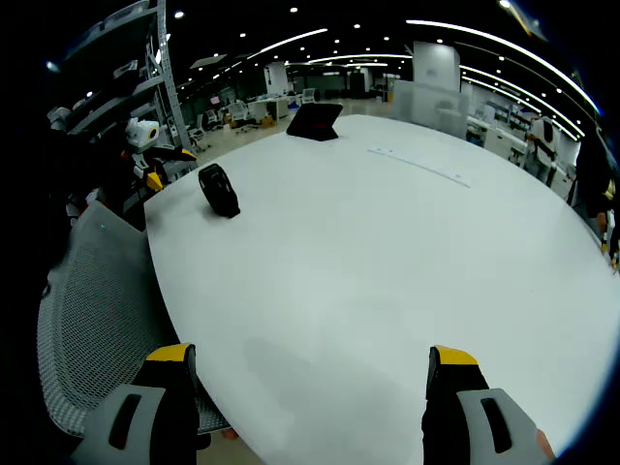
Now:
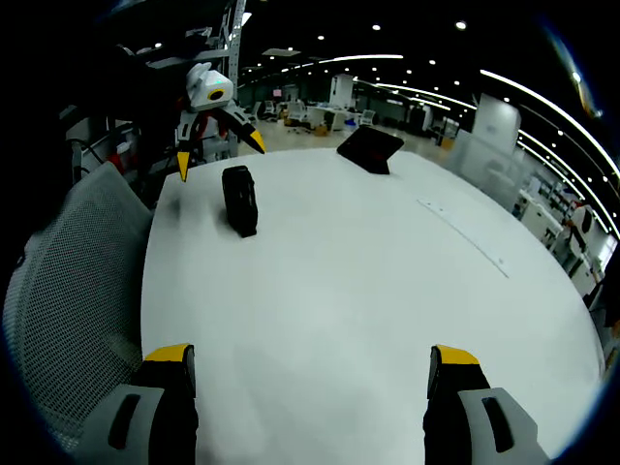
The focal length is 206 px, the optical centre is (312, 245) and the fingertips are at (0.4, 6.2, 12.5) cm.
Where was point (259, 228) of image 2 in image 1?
[241, 207]
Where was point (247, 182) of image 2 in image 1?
[221, 174]
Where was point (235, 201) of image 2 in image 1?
[216, 191]
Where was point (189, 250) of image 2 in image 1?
[187, 246]
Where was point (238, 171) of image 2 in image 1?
[211, 169]
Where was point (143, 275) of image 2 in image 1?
[158, 281]
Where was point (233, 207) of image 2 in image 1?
[215, 198]
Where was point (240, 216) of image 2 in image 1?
[223, 201]
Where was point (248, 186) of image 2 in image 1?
[223, 176]
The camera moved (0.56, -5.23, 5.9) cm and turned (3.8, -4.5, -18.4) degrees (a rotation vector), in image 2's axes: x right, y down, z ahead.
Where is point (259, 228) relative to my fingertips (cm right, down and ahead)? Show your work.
In image 1: (241, 207)
Lens distortion: too large to triangulate
Estimated depth ≈ 31.4 cm
Right of the camera ≈ -8.3 cm
Down from the camera ≈ -2.7 cm
From the fingertips = (right, down, depth) - fingertips = (-8.3, -2.7, 31.4) - (0.4, 6.2, 12.5) = (-8.7, -8.9, 18.9) cm
Between the fingers? no
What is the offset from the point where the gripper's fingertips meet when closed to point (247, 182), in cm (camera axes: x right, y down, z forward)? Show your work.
In image 1: (221, 174)
Lens distortion: too large to triangulate
Estimated depth ≈ 28.4 cm
Right of the camera ≈ -9.6 cm
Down from the camera ≈ -9.4 cm
From the fingertips = (right, down, depth) - fingertips = (-9.6, -9.4, 28.4) - (0.4, 6.2, 12.5) = (-10.0, -15.6, 15.9) cm
Between the fingers? no
